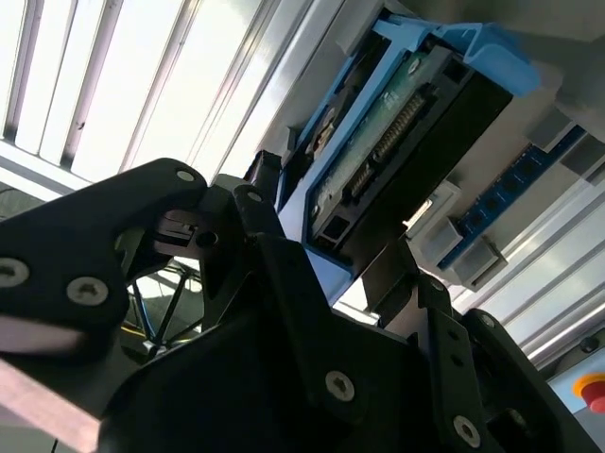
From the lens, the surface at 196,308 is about 1507 millimeters away.
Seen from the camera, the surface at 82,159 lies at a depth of 275 millimeters.
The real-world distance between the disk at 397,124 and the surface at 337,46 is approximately 145 millimeters.
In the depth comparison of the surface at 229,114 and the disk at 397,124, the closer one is the disk at 397,124.
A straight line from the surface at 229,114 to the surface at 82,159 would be 117 millimeters long.
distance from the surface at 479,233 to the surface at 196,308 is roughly 1397 millimeters
